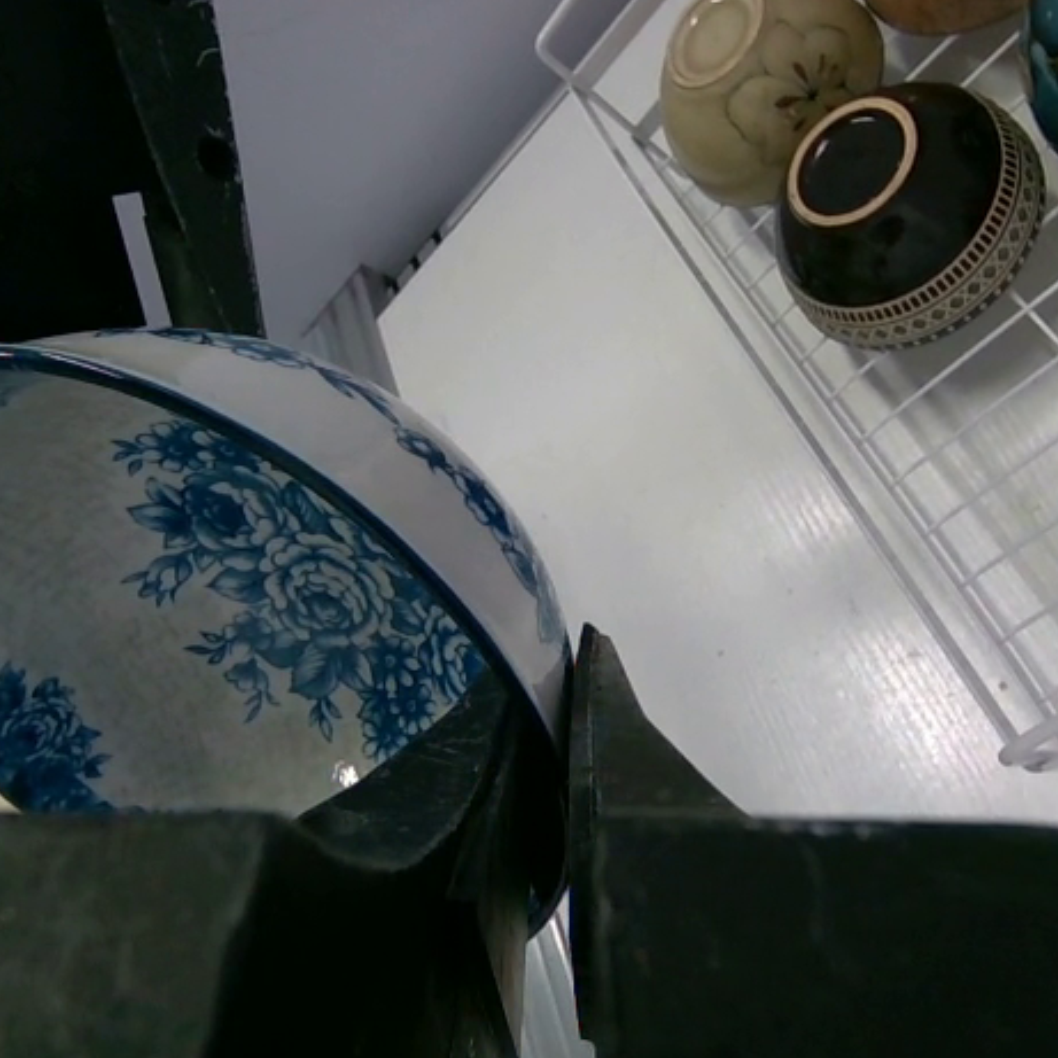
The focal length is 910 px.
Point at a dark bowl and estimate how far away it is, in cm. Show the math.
Pixel: (907, 212)
Edge pixels: (863, 97), (955, 327)
Apparent span = √((955 − 863)² + (327 − 97)²) = 248 px
Real span ≈ 9.7 cm
Depth = focal length × real span / apparent span = 910 × 9.7 / 248 = 35.6 cm
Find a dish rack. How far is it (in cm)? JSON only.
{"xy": [988, 547], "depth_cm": 39.5}
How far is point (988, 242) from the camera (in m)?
0.343
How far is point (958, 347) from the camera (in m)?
0.419
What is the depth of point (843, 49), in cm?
39.9
